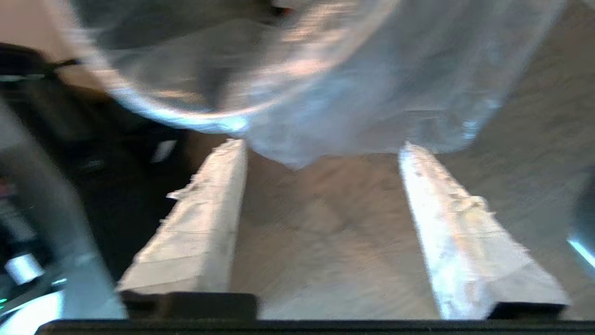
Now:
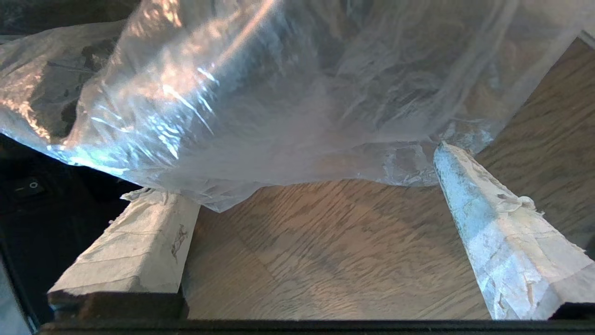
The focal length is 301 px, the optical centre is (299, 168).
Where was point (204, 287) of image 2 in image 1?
[238, 255]
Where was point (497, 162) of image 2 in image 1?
[504, 116]
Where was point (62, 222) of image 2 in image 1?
[123, 194]
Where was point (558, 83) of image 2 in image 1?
[559, 38]
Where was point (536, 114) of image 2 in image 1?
[539, 69]
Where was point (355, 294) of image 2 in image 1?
[379, 248]
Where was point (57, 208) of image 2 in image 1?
[117, 182]
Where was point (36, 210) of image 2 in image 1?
[102, 183]
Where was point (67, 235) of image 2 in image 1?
[128, 204]
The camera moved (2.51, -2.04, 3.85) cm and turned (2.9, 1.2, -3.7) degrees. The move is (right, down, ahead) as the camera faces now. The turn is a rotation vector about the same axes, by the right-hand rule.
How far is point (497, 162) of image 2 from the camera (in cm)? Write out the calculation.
Same point in image 1: (504, 116)
Lens distortion: small
Corrected for the turn = (504, 116) rotated by (-2.9, -1.2, 3.7) degrees = (496, 145)
Shift in y = 145 − 162 = -17 px
Pixels from centre = 145 − 168 = -23 px
Depth = (focal length × move down − pixels from centre × move ahead) / shift = (301 × (-2.04) − (-23) × 3.85) / (-17) = (-614.04 − (-88.55)) / (-17) = -525.49 / (-17) = 30.9 cm
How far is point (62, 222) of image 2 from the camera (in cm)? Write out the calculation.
Same point in image 1: (123, 194)
Lens distortion: small
Corrected for the turn = (123, 194) rotated by (-2.9, -1.2, 3.7) degrees = (112, 198)
Shift in x = 112 − 62 = 50 px
Pixels from centre = 112 − 299 = -187 px
Depth = (focal length × move right − pixels from centre × move ahead) / shift = (301 × 2.51 − (-187) × 3.85) / 50 = (755.51 − (-719.95)) / 50 = 1475.46 / 50 = 29.5 cm
